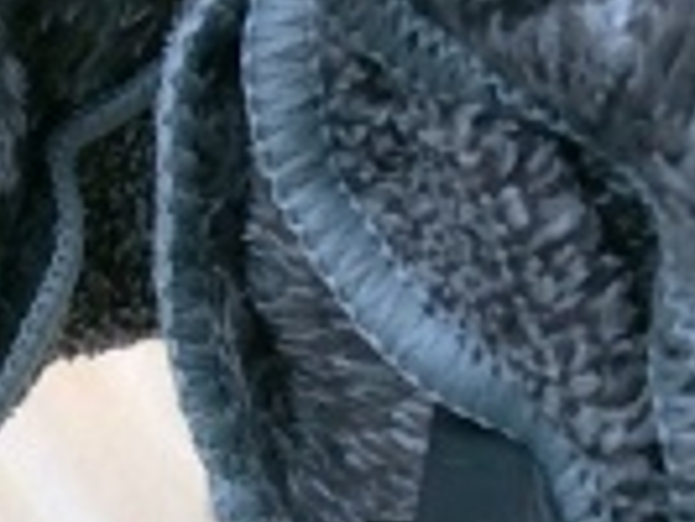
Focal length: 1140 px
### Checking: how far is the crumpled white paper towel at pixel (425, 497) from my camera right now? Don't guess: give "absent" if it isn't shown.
absent

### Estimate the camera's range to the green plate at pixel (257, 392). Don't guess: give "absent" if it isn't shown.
absent

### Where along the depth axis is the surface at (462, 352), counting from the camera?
about 88 mm

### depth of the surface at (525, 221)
about 83 mm

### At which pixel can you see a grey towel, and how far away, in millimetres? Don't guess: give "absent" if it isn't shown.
(587, 127), 79 mm

